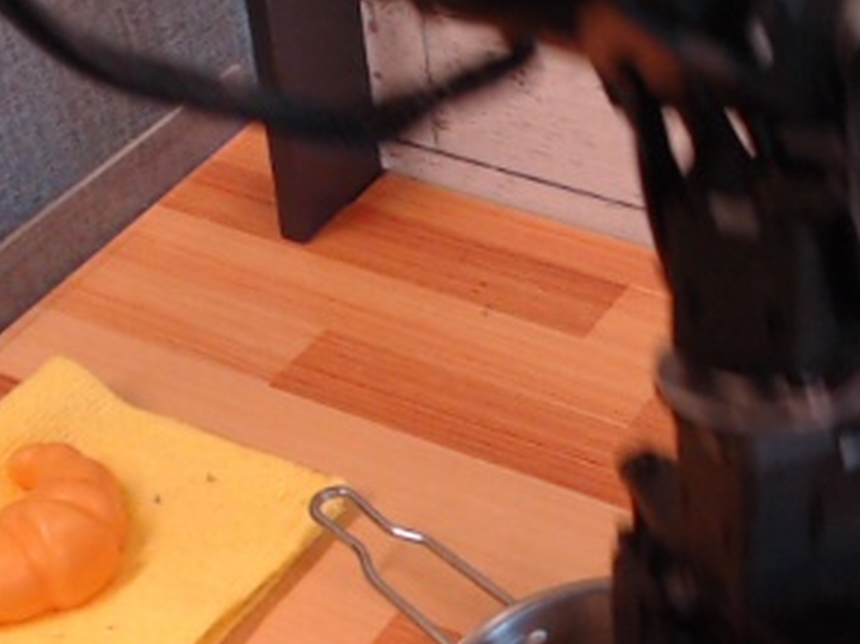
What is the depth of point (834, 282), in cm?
31.3
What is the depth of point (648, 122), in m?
0.308
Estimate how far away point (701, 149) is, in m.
0.327
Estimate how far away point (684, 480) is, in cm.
35.0
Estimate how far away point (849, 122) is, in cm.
28.4
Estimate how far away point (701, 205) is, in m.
0.307
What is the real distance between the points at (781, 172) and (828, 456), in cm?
5.2
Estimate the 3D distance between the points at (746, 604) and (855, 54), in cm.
10.9
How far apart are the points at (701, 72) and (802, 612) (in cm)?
11.8
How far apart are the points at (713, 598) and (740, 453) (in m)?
0.036
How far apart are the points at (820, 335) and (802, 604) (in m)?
0.056
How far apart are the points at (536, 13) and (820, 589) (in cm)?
15.4
